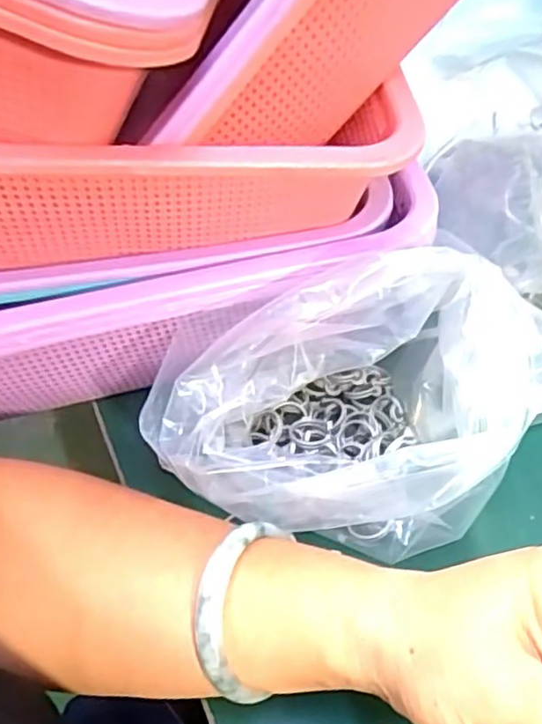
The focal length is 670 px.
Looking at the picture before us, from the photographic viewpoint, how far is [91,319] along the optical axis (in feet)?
1.003

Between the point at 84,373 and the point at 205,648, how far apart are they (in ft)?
0.554

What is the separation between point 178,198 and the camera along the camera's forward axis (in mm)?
302

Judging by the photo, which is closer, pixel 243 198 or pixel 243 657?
pixel 243 657

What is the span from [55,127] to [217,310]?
95mm

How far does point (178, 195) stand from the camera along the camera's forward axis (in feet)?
0.988

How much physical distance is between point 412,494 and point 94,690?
15.0cm

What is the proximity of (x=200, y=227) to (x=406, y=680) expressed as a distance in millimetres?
213

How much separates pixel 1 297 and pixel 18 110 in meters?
0.090

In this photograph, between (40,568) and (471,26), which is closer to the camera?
(40,568)

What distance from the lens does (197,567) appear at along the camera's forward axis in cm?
24.4

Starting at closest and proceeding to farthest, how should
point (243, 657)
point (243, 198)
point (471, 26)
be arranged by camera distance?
point (243, 657), point (243, 198), point (471, 26)

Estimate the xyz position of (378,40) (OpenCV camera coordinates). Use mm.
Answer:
(47, -131, 300)

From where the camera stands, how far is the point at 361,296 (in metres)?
0.292

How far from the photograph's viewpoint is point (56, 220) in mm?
295

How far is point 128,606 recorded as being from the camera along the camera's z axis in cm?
24.2

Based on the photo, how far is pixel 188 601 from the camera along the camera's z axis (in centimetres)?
23.7

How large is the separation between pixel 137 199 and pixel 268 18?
85mm

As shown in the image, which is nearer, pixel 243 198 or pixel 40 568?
pixel 40 568

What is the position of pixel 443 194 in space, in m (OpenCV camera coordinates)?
(0.120, -0.111, 0.471)

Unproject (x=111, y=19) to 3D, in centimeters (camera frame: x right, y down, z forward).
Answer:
(-4.4, -9.5, 21.5)

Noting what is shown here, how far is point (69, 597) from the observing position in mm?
248

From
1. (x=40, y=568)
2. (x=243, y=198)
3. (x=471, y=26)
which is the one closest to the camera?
(x=40, y=568)
